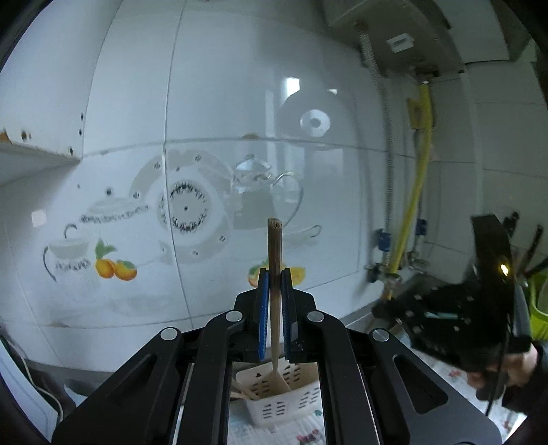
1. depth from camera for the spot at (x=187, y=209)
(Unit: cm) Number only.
25.6
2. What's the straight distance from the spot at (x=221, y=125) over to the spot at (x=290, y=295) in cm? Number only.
24.3
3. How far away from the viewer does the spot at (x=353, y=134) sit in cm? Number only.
35.3
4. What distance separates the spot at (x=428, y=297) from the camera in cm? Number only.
17.9
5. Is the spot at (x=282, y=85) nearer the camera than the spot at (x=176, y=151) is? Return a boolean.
False
